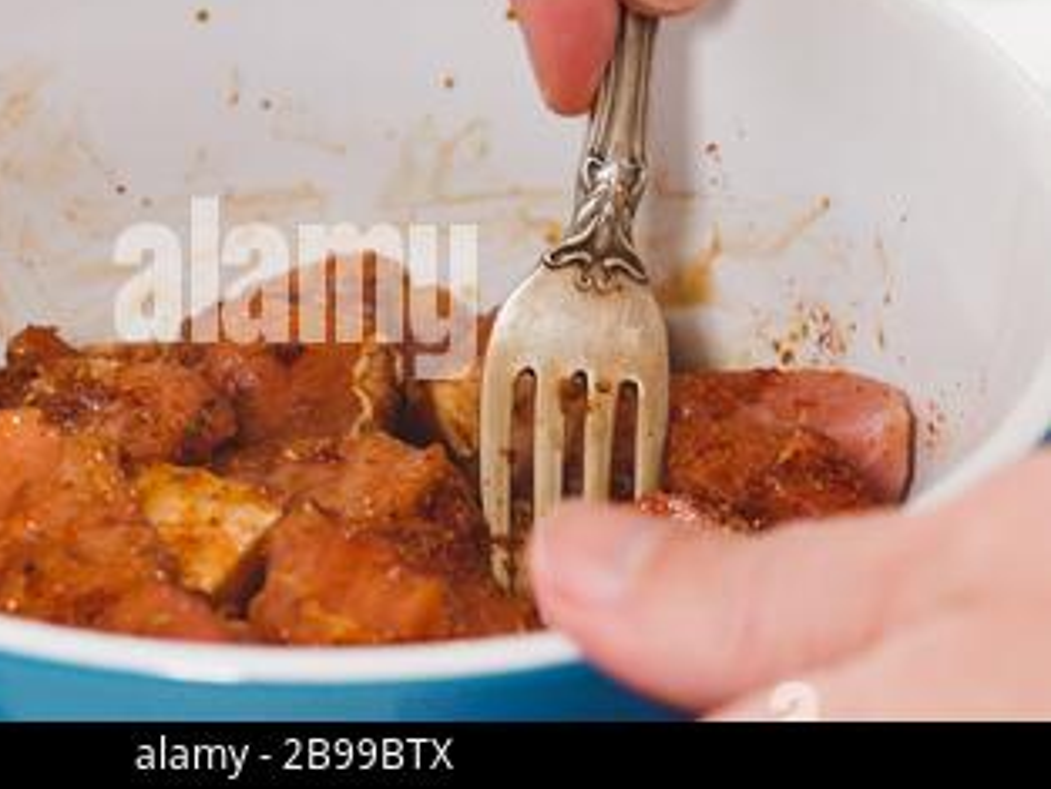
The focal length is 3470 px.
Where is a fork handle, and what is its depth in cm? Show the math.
Position in the image: (612, 169)
Opposite edges: (592, 287), (639, 15)
Size in the image = √((639 - 592)² + (287 - 15)²) = 276 px
True size ≈ 3.8 cm
Depth = focal length × true size / size in the image = 3470 × 3.8 / 276 = 47.8 cm
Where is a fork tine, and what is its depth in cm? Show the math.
Position in the image: (498, 458)
Opposite edges: (495, 360), (505, 585)
Size in the image = √((505 - 495)² + (585 - 360)²) = 225 px
True size ≈ 3.1 cm
Depth = focal length × true size / size in the image = 3470 × 3.1 / 225 = 47.8 cm
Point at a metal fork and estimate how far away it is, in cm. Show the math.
Position in the image: (582, 320)
Opposite edges: (508, 582), (649, 18)
Size in the image = √((649 - 508)² + (582 - 18)²) = 581 px
True size ≈ 7.9 cm
Depth = focal length × true size / size in the image = 3470 × 7.9 / 581 = 47.2 cm
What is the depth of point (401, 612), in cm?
40.8
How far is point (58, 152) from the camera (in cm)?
52.1
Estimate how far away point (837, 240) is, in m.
0.494
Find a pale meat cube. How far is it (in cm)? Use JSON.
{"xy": [41, 532], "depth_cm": 43.5}
